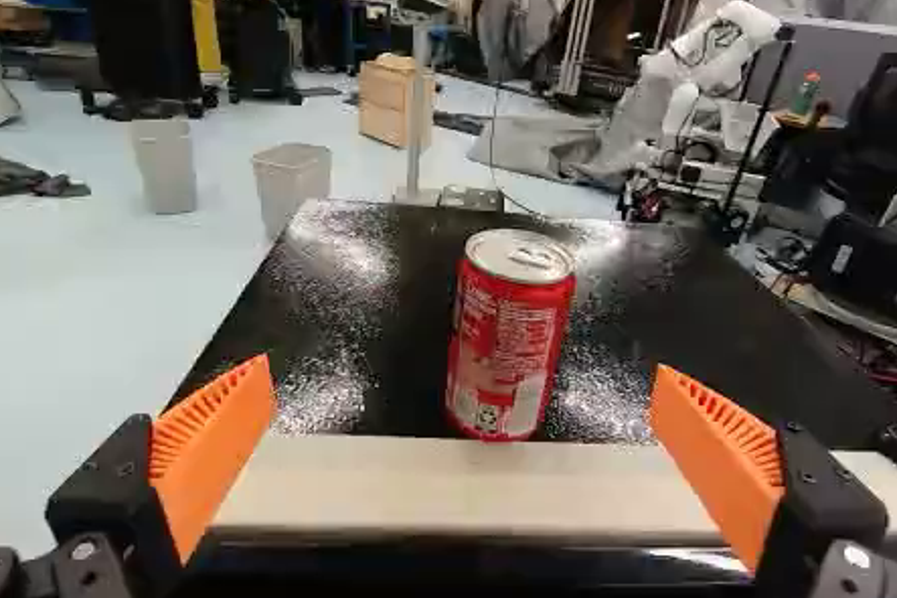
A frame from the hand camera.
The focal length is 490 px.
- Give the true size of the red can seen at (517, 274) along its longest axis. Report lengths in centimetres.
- 10.9 centimetres.
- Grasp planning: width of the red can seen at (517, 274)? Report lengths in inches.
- 2.1 inches.
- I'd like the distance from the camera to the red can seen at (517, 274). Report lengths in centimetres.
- 21.9 centimetres.
